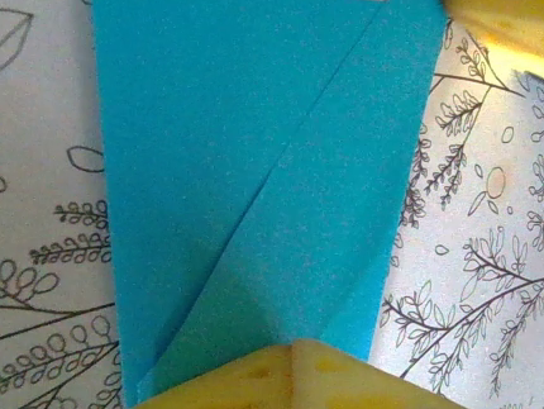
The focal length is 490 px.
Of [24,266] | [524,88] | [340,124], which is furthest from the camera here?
[524,88]

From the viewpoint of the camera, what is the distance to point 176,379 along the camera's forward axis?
8.1 centimetres

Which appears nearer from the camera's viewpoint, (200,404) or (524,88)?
(200,404)

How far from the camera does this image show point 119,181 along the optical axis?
7.2cm

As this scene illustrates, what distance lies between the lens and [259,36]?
3.21 inches

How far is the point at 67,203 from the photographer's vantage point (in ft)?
0.228

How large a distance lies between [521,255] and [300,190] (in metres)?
0.091

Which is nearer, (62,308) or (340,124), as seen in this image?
(62,308)

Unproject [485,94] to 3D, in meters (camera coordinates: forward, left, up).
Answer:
(0.125, -0.055, 0.029)

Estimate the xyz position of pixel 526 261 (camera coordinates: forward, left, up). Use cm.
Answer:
(14.8, -7.8, -1.7)

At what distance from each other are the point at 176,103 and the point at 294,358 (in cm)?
4.6

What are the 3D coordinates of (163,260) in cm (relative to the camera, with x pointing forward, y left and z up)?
(7.7, 1.7, -0.9)

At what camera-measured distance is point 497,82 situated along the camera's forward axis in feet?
0.420

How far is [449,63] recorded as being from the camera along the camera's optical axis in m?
0.115

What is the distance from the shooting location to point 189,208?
0.078 meters

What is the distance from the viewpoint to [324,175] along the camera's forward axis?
0.306 ft

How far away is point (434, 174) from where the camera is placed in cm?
11.7

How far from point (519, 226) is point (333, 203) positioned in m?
0.078

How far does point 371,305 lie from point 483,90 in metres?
0.063

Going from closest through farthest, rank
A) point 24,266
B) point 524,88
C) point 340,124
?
1. point 24,266
2. point 340,124
3. point 524,88

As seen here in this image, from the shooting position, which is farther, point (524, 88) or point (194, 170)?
point (524, 88)

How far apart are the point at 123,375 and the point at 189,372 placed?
1.1 centimetres
